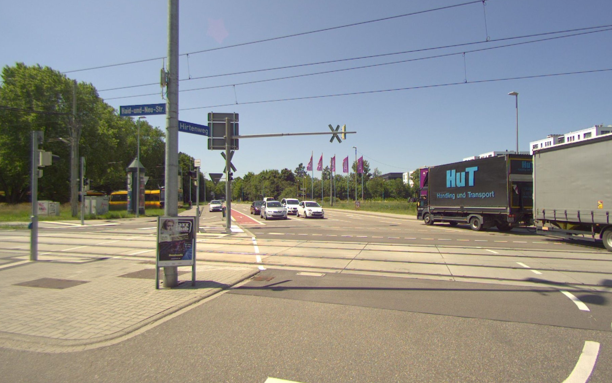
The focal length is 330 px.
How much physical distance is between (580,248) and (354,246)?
23.9 ft

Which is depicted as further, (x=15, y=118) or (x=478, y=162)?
(x=15, y=118)

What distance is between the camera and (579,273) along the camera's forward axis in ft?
23.9

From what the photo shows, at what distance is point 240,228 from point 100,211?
1876 centimetres

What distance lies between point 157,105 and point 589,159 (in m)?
13.6

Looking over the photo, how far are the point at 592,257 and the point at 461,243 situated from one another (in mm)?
3588

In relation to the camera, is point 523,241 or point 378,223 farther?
point 378,223

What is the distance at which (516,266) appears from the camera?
8098 mm

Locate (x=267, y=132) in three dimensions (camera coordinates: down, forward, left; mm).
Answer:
(-3449, 20017, 2353)

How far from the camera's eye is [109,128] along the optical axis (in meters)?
44.7

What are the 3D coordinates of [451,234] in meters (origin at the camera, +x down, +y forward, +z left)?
(1.80, 14.44, -6.32)

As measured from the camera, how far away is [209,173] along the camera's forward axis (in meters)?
19.6

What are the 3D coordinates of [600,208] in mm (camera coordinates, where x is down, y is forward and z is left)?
(549, 11000, -9733)

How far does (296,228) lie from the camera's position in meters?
16.9

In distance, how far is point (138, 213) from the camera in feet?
99.3

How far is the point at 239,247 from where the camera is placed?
1119 centimetres

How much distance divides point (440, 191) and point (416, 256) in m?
12.3

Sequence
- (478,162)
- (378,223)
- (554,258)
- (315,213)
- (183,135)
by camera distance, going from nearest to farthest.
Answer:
(183,135) → (554,258) → (478,162) → (378,223) → (315,213)

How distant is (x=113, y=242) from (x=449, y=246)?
39.6ft

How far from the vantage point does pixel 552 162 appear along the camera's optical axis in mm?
13070

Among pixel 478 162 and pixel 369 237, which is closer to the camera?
pixel 369 237

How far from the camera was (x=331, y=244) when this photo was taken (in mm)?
11749

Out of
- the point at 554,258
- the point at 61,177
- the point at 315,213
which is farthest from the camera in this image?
the point at 61,177
